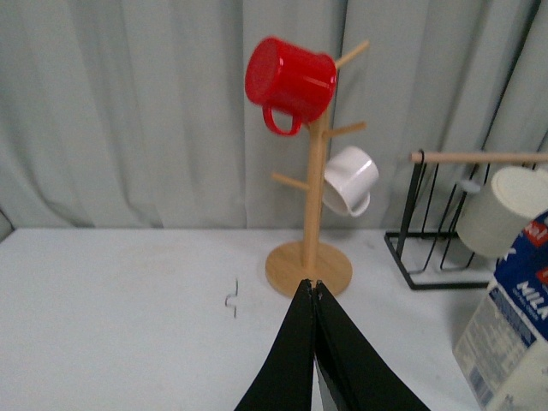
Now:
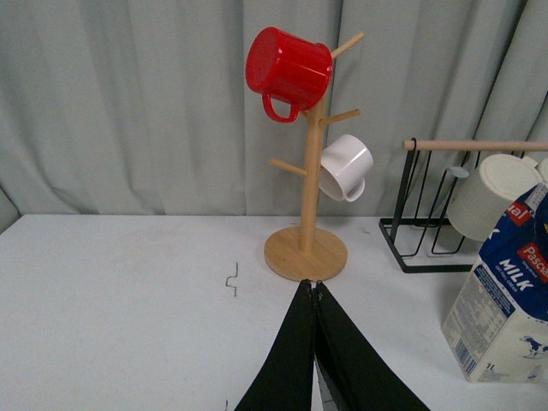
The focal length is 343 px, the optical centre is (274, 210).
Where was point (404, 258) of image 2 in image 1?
[412, 274]
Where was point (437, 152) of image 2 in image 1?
[445, 165]
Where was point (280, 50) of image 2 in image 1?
[281, 62]
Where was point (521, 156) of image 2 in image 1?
[532, 168]
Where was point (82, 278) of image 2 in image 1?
[75, 297]
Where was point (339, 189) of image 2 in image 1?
[343, 203]
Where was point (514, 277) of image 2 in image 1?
[534, 303]
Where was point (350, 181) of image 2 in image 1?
[355, 195]
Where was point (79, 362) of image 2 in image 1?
[68, 391]
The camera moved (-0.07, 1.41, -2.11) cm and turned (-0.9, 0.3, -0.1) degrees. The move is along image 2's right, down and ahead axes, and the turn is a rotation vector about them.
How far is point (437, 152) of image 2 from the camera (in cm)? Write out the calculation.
Match in image 1: (445, 165)
Lens distortion: small
With the camera's turn undone = (445, 165) rotated by (0.9, -0.3, 0.1) degrees = (443, 160)
Disparity in y = 160 - 152 = 8 px, too small to triangulate
Estimated depth ~ 52.2 cm
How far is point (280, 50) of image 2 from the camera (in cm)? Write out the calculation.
Match in image 1: (281, 62)
Lens distortion: small
With the camera's turn undone = (281, 62) rotated by (0.9, -0.3, 0.1) degrees = (280, 56)
Disparity in y = 56 - 50 = 6 px, too small to triangulate
Estimated depth ~ 32.9 cm
